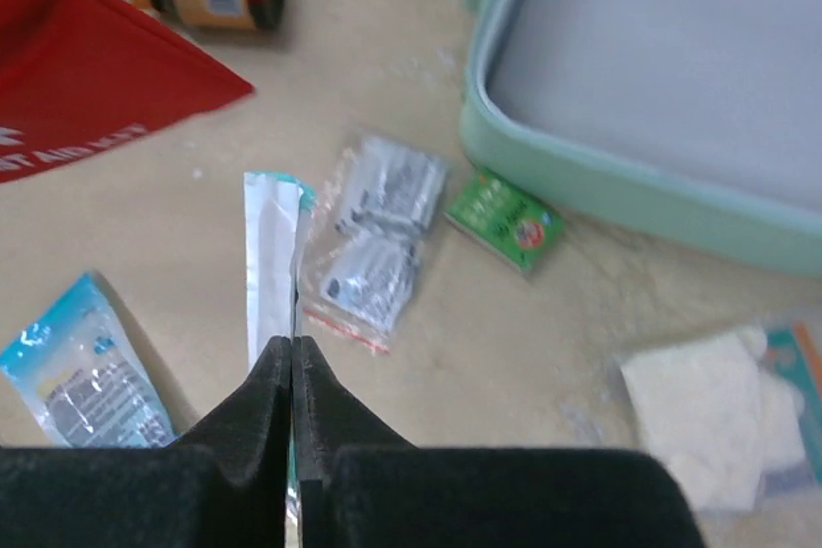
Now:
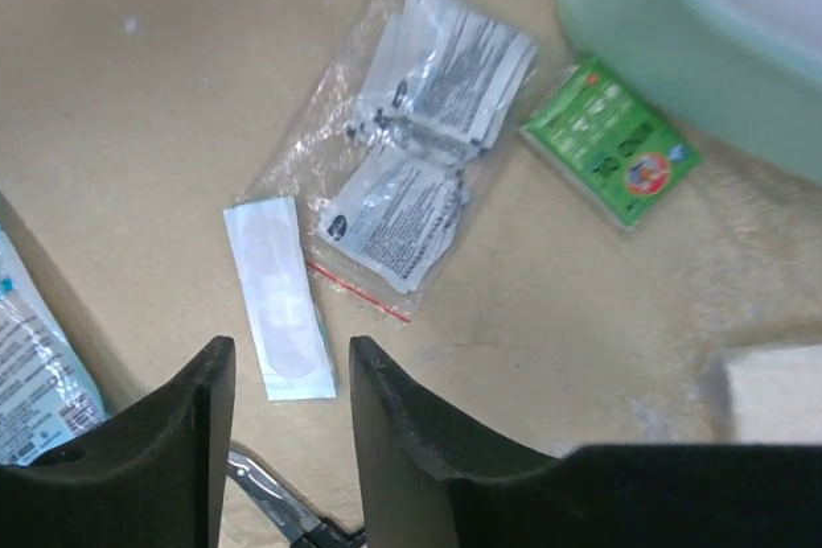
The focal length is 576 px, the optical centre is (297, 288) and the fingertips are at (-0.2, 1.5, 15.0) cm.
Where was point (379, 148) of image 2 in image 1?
[356, 234]
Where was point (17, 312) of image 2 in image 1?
[115, 359]
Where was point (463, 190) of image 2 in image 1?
[414, 258]
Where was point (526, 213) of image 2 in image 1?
[460, 272]
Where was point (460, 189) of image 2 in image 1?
[412, 256]
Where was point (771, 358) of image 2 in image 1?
[652, 359]
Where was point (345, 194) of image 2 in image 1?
[336, 266]
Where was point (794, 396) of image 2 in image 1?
[676, 387]
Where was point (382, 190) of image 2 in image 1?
[360, 261]
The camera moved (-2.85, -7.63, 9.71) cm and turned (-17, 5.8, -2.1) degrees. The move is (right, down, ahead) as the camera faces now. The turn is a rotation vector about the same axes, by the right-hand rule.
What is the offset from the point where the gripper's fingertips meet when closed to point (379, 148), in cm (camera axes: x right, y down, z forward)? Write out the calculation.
Match in image 1: (356, 234)
Lens distortion: small
Corrected for the turn = (356, 234) rotated by (17, -5.8, 2.1) degrees = (305, 53)
Parallax in y = 53 - 148 = -95 px
Pixels from centre = 53 - 288 = -235 px
Depth = (focal length * move down - pixels from centre * move ahead) / parallax = (576 * (-7.63) - (-235) * 9.71) / (-95) = (-4394.88 - (-2281.85)) / (-95) = -2113.03 / (-95) = 22.2 cm
Right of the camera = (x - centre x) * depth / focal length = (379 - 297) * 22.2 / 576 = 3.2 cm
Down from the camera = (y - centre y) * depth / focal length = (148 - 288) * 22.2 / 576 = -5.4 cm
From the fingertips = (right, down, depth) - fingertips = (3.2, -5.4, 22.2) - (-0.2, 1.5, 15.0) = (3.4, -6.9, 7.2) cm
Between the fingers? no
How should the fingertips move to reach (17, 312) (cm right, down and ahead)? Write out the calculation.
Match in image 1: (115, 359)
Lens distortion: small
Corrected for the turn = (115, 359) rotated by (17, -5.8, 2.1) degrees = (47, 178)
Parallax in y = 178 - 312 = -134 px
Pixels from centre = 178 - 288 = -110 px
Depth = (focal length * move down - pixels from centre * move ahead) / parallax = (576 * (-7.63) - (-110) * 9.71) / (-134) = (-4394.88 - (-1068.1)) / (-134) = -3326.78 / (-134) = 24.8 cm
Right of the camera = (x - centre x) * depth / focal length = (17 - 297) * 24.8 / 576 = -12.1 cm
Down from the camera = (y - centre y) * depth / focal length = (312 - 288) * 24.8 / 576 = 1.0 cm
From the fingertips = (right, down, depth) - fingertips = (-12.1, 1.0, 24.8) - (-0.2, 1.5, 15.0) = (-11.9, -0.5, 9.8) cm
Between the fingers? no
